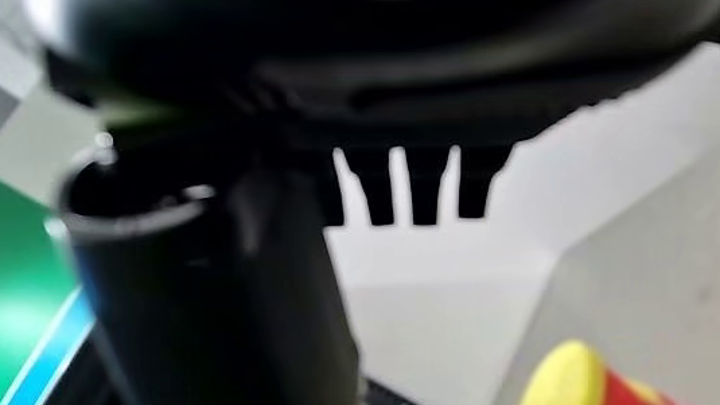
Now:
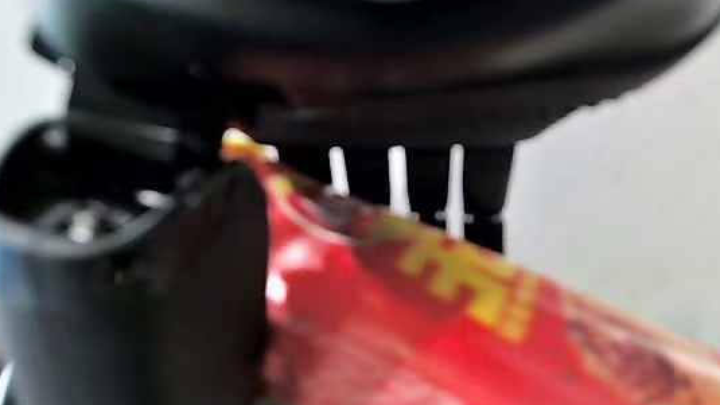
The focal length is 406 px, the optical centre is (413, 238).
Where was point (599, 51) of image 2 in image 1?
on the gripper
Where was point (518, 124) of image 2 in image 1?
on the gripper
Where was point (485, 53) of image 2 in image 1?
on the gripper
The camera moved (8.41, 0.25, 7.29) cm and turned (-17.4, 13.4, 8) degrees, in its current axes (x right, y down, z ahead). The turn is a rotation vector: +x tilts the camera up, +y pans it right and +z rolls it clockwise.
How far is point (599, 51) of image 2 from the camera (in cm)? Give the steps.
In image 1: it moves with the camera, so can't triangulate
Estimated depth ≈ 5.5 cm
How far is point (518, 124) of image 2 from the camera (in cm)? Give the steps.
In image 1: it moves with the camera, so can't triangulate
Estimated depth ≈ 6.9 cm
